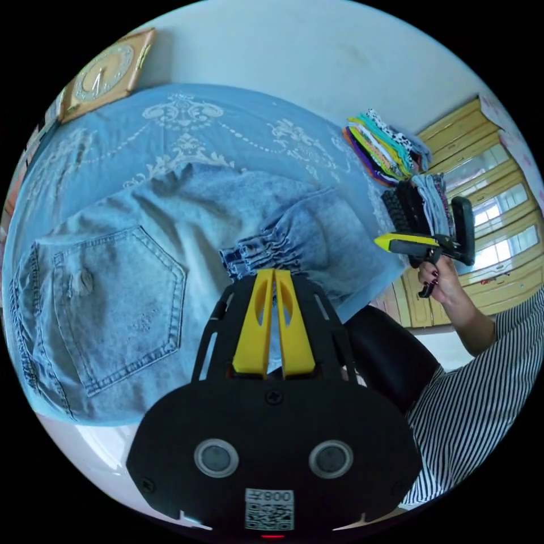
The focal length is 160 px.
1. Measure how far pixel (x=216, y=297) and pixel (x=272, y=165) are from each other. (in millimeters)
My estimate is 406 mm.
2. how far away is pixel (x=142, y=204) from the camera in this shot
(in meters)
Pixel (x=142, y=204) sits about 0.218 m away.
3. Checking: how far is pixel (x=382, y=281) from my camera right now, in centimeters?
I'd say 46.3 cm.
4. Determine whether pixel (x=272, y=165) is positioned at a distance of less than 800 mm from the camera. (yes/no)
Yes
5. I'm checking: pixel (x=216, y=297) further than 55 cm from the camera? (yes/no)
No
